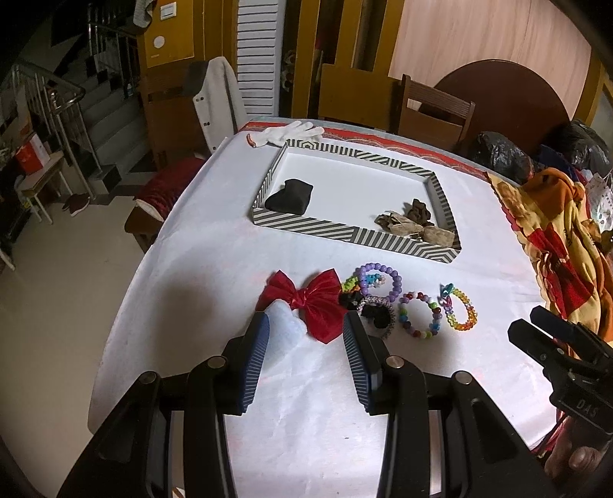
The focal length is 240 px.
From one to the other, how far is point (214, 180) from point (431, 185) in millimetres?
448

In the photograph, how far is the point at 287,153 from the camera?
46.9 centimetres

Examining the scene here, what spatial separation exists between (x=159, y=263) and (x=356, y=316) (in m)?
0.30

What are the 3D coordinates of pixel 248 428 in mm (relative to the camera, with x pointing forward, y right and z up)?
(194, -61, -179)

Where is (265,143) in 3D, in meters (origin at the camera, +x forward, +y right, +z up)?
(0.491, -0.096, 0.261)

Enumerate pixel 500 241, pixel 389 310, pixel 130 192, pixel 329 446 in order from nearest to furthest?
pixel 329 446 < pixel 389 310 < pixel 500 241 < pixel 130 192

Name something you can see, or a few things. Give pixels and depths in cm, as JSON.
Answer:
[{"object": "black pouch", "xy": [289, 195], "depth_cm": 32.2}, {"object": "table", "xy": [199, 237], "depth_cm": 32.8}, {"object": "striped tray", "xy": [356, 233], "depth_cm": 32.5}, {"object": "red bow", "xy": [307, 300], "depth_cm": 26.3}]

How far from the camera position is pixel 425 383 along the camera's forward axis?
63 millimetres

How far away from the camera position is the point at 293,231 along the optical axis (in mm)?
346

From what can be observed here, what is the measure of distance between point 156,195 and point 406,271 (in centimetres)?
97.8

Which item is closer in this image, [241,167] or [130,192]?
[241,167]

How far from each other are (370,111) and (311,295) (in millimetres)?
985

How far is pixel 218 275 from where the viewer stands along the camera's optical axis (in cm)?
29.6

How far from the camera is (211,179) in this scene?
0.41m

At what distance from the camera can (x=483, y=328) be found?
280mm

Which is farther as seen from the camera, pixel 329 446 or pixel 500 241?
pixel 500 241

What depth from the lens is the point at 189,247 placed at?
0.32 m

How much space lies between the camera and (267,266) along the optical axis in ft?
1.02
